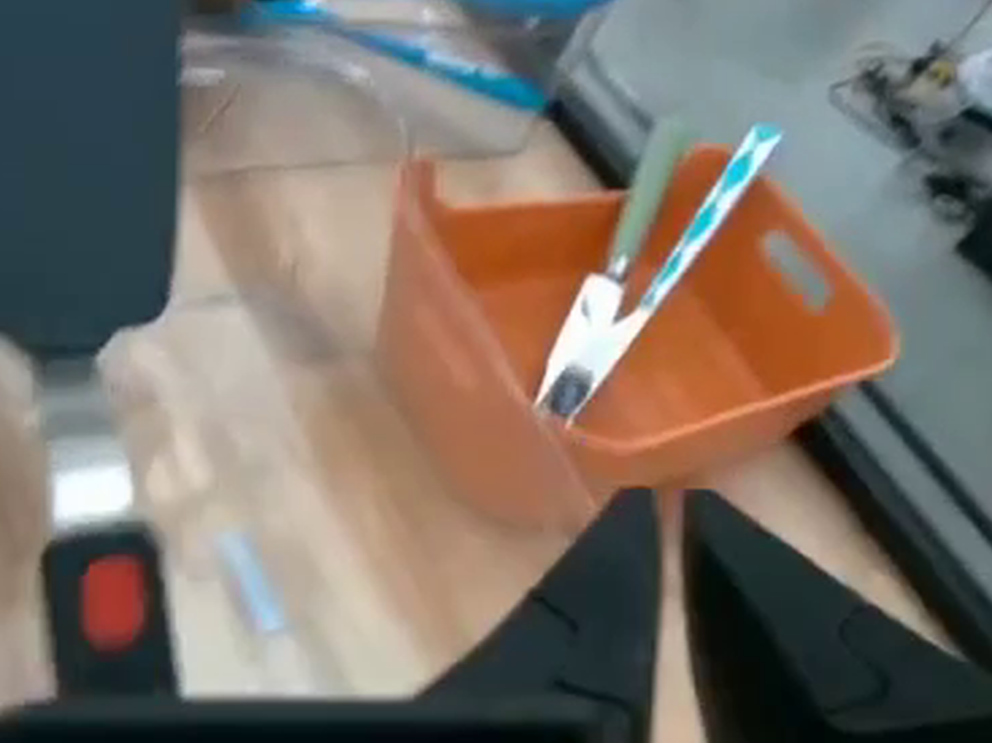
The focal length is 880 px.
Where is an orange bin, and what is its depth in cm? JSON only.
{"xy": [769, 330], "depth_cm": 43.8}
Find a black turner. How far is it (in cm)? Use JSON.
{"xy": [20, 9], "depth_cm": 23.4}
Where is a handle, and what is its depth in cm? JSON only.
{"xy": [668, 141], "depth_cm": 43.5}
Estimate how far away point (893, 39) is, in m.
3.710
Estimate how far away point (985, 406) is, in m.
2.251
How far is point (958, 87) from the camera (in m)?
3.280
